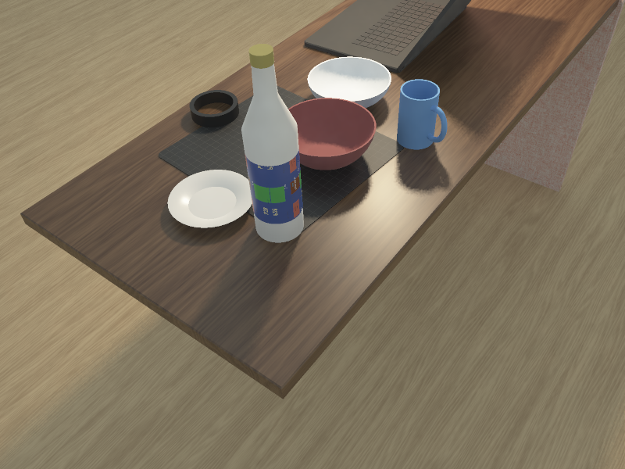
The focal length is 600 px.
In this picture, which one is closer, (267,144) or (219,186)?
(267,144)

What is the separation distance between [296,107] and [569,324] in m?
0.964

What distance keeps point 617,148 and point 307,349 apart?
170.8 centimetres

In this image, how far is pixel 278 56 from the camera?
1320 millimetres

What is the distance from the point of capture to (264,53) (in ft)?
2.374

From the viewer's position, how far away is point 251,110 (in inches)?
30.73

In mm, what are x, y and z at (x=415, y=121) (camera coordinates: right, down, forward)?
(176, -193, 1025)

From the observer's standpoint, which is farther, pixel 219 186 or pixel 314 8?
pixel 314 8

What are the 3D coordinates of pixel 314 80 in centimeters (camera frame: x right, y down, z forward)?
(0.4, -30.5, 118.5)

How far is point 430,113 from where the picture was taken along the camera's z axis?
1017 mm

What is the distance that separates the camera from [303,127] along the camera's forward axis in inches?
42.70

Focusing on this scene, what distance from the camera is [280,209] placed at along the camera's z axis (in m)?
0.869

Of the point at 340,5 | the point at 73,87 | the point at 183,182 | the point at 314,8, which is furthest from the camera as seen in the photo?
the point at 314,8

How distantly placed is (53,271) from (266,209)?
1127 millimetres

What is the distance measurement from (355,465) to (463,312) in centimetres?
51.3

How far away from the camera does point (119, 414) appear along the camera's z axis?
142.2 centimetres

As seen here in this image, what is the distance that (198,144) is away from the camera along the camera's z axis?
1102mm

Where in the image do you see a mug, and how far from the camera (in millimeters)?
[419, 115], 1015 millimeters

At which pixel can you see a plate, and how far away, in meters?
(210,198), 0.989 meters
